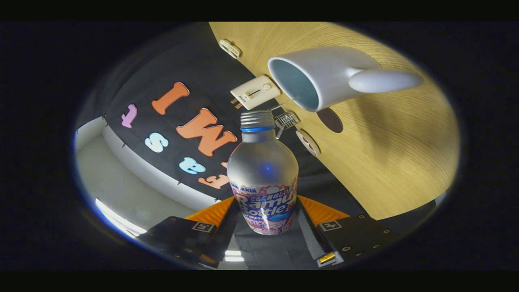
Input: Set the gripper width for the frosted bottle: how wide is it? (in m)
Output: roughly 0.061 metres
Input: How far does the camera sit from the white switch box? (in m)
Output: roughly 0.443 metres
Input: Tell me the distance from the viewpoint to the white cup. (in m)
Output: roughly 0.074 metres
